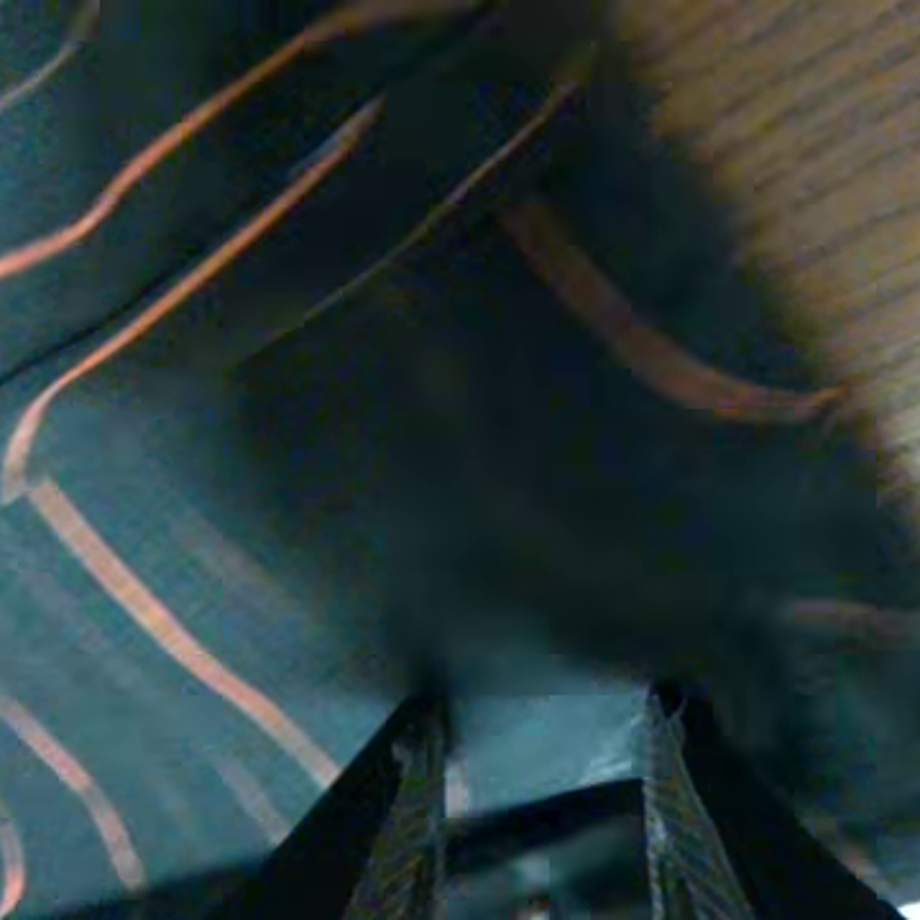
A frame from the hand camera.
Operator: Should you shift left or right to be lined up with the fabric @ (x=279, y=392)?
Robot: left
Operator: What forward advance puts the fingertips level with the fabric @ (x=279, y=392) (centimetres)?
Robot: 0.7 centimetres
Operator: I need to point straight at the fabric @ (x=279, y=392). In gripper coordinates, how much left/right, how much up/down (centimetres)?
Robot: left: 2.6 centimetres, up: 4.2 centimetres
